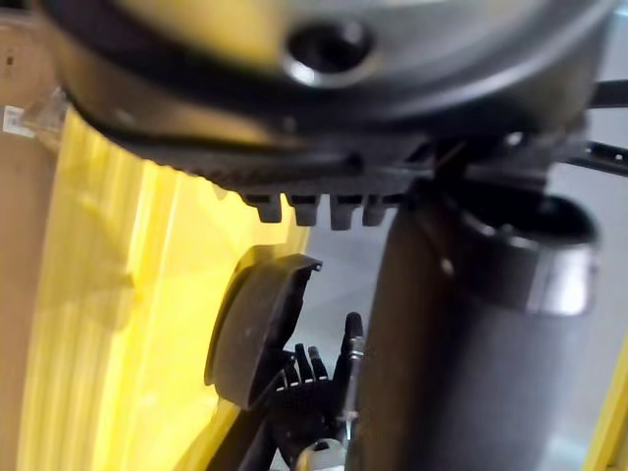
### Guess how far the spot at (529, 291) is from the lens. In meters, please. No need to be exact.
Estimated at 0.04 meters.

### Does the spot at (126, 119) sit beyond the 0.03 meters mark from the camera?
Yes.

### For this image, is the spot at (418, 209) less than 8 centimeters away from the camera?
Yes.

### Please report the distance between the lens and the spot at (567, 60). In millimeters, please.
Estimated at 44 millimeters.

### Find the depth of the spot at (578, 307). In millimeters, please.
45 millimeters.

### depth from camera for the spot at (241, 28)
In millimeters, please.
Estimated at 39 millimeters.

